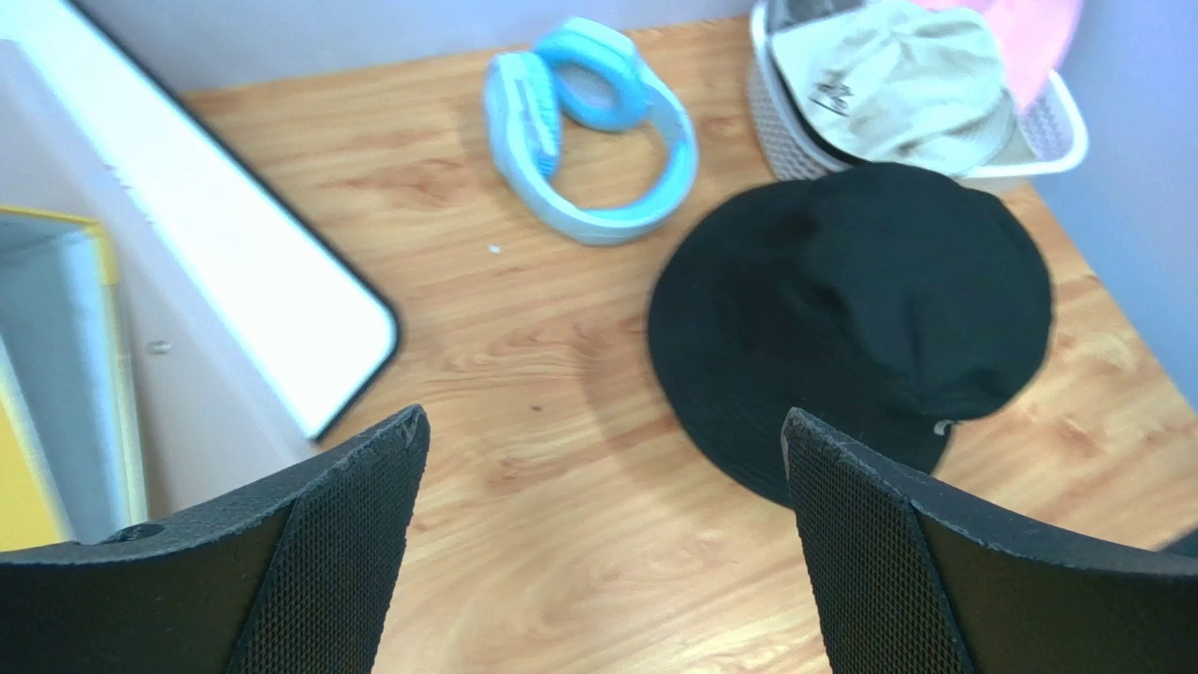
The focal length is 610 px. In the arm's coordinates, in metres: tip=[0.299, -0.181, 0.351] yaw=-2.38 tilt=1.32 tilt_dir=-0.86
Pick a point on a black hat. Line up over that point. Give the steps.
Black hat: at (850, 305)
Going straight down, the gripper lands at: (527, 557)
Error right in the image ~ 0.146 m
Error up in the image ~ 0.104 m
Image right, in the arm's axes = (cos(yaw), sin(yaw)) = (cos(-2.38), sin(-2.38)) = (-0.724, -0.690)
Image up, in the arm's axes = (-sin(yaw), cos(yaw)) = (0.690, -0.724)
Move = error right * image right + error up * image up = 0.146 * (-0.724, -0.690) + 0.104 * (0.690, -0.724) = (-0.034, -0.176) m
Target = tip + move = (0.299, -0.181) + (-0.034, -0.176) = (0.265, -0.357) m
Distance to move = sqrt((-0.034)**2 + (-0.176)**2) = 0.179 m
Lined up already (within 0.02 m)? 0.179 >= 0.02, so no
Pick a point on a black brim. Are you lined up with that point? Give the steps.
Black brim: at (734, 380)
Going straight down, the gripper lands at: (527, 557)
Error right in the image ~ 0.119 m
Error up in the image ~ 0.097 m
Image right, in the arm's axes = (cos(yaw), sin(yaw)) = (cos(-2.38), sin(-2.38)) = (-0.724, -0.690)
Image up, in the arm's axes = (-sin(yaw), cos(yaw)) = (0.690, -0.724)
Move = error right * image right + error up * image up = 0.119 * (-0.724, -0.690) + 0.097 * (0.690, -0.724) = (-0.019, -0.152) m
Target = tip + move = (0.299, -0.181) + (-0.019, -0.152) = (0.280, -0.333) m
Distance to move = sqrt((-0.019)**2 + (-0.152)**2) = 0.153 m
Lined up (within 0.02 m)? 0.153 >= 0.02, so no
